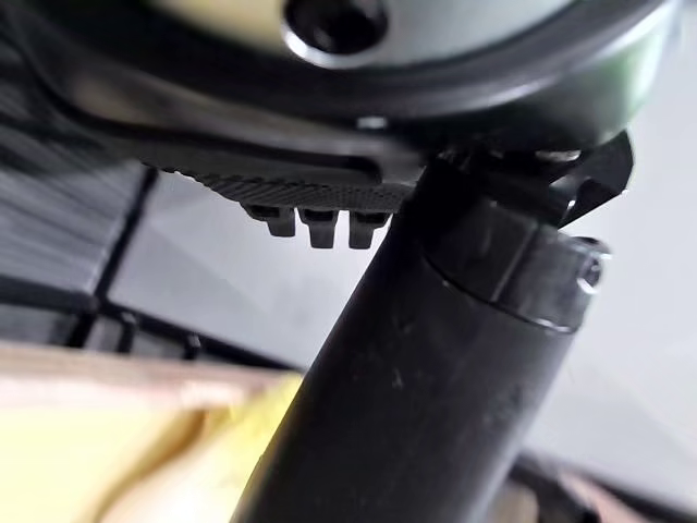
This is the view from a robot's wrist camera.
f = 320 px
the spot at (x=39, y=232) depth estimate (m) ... 0.711
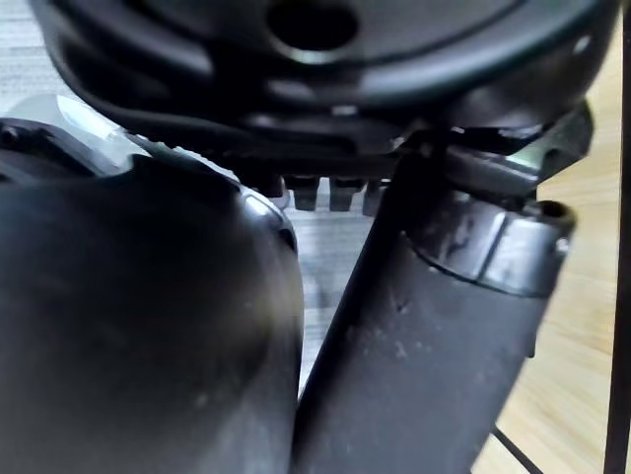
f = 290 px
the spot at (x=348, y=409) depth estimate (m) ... 0.065
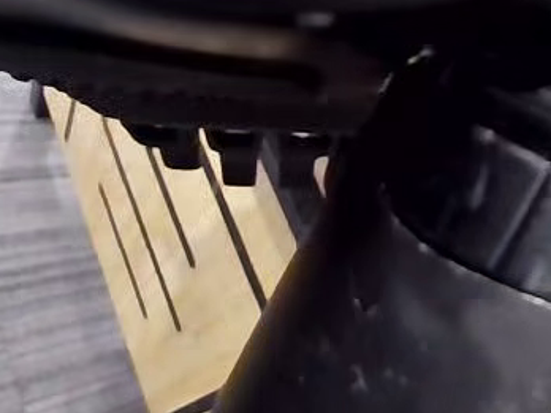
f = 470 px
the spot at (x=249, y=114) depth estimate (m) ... 0.072
